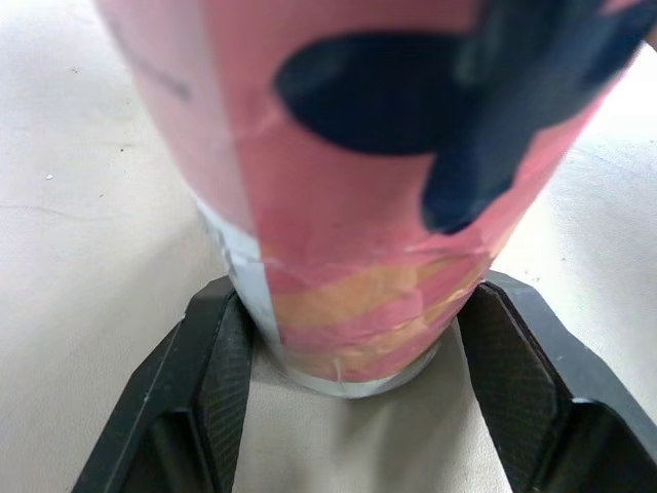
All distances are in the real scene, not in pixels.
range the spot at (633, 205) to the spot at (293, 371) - 11.6 centimetres
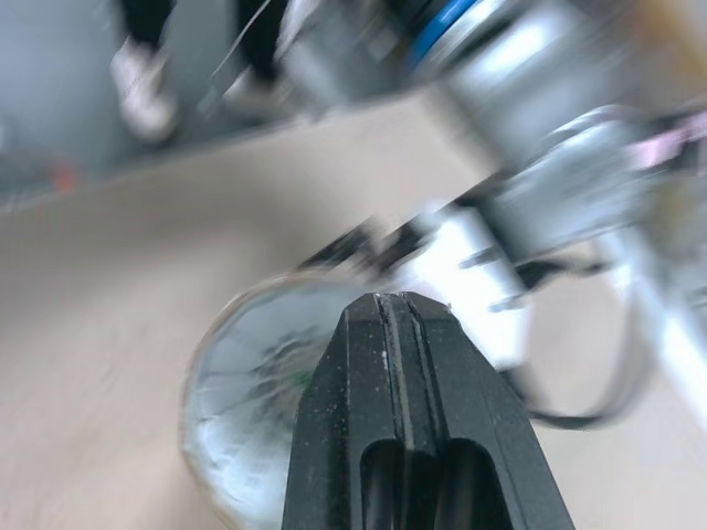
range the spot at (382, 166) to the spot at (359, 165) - 2.3 centimetres
